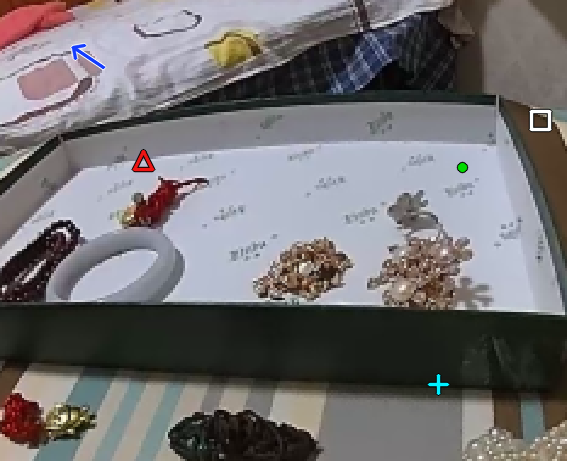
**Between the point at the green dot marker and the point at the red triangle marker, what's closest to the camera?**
the point at the green dot marker

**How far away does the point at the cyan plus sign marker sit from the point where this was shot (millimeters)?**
160 mm

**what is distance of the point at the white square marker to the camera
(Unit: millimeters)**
333 mm

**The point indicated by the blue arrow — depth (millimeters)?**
825 mm

